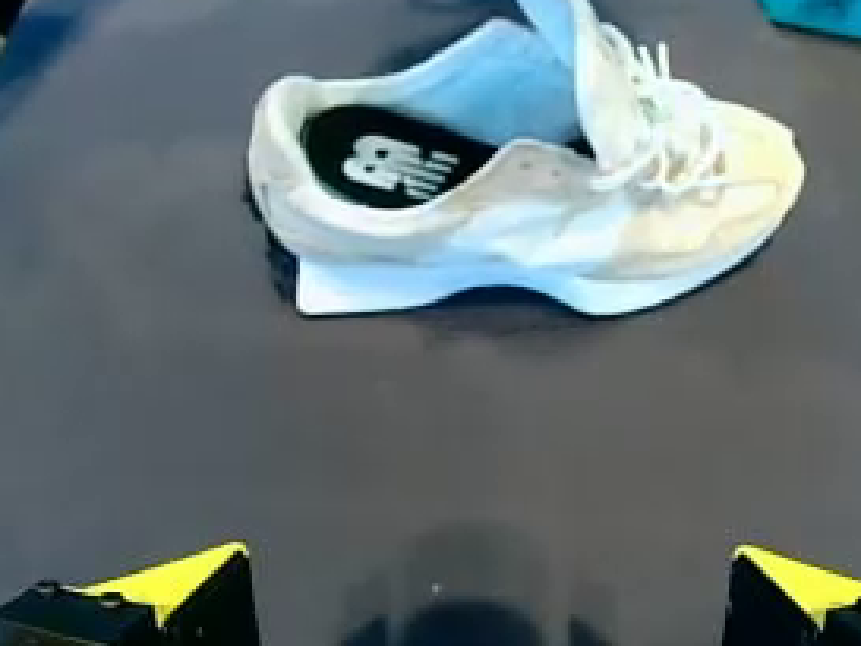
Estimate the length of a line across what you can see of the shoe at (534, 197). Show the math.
Actual size ≈ 15.0 cm
Opposite edges: (464, 38), (586, 314)
Apparent size = √((586 - 464)² + (314 - 38)²) = 302 px
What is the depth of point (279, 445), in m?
0.320
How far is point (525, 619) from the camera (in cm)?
29.2
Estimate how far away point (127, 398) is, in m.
0.326
